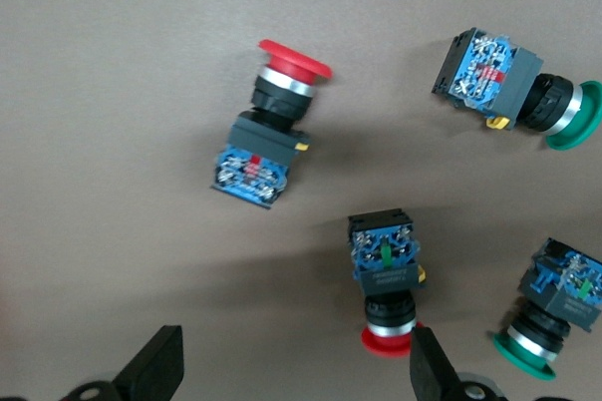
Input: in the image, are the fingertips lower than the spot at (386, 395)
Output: No
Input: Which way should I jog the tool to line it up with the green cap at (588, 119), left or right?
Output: Right
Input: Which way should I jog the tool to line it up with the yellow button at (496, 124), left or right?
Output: Right
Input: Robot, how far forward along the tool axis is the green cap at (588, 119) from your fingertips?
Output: Approximately 42 millimeters
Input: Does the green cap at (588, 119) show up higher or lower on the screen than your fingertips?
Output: Higher
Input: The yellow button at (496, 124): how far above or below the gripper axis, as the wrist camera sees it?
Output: 93 millimeters up
